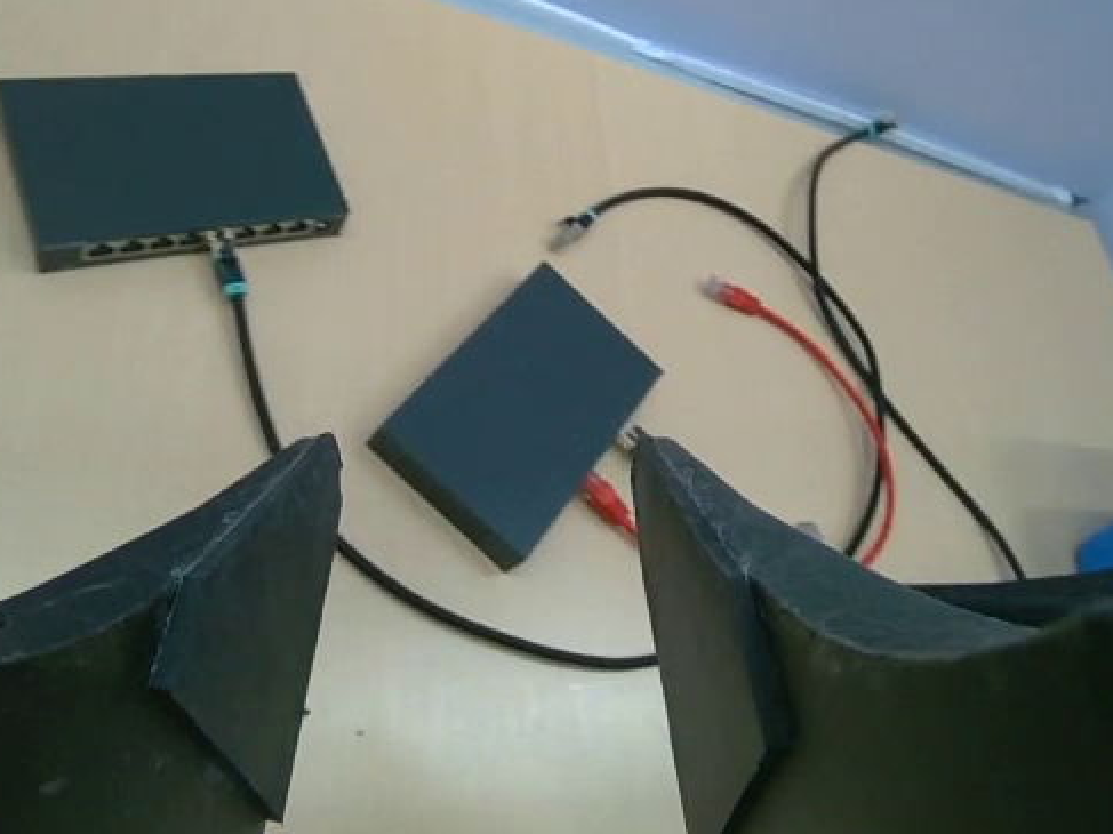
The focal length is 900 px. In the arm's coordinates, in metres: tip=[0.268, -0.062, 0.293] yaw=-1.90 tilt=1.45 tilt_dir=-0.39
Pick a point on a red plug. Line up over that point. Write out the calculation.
Red plug: at (597, 492)
Spot straight below the gripper: (223, 718)
Error right in the picture ≈ 0.178 m
Error up in the picture ≈ 0.126 m
Picture right, in the arm's axes = (cos(yaw), sin(yaw)) = (cos(-1.90), sin(-1.90)) = (-0.323, -0.946)
Picture up, in the arm's axes = (-sin(yaw), cos(yaw)) = (0.946, -0.323)
Move = error right × picture right + error up × picture up = 0.178 × (-0.323, -0.946) + 0.126 × (0.946, -0.323) = (0.062, -0.209) m
Goal = tip + move = (0.268, -0.062) + (0.062, -0.209) = (0.330, -0.271) m
Distance to move = √(0.062² + (-0.209)²) = 0.218 m
Lined up to begin with (within 0.02 m)? 0.218 ≥ 0.02, so no
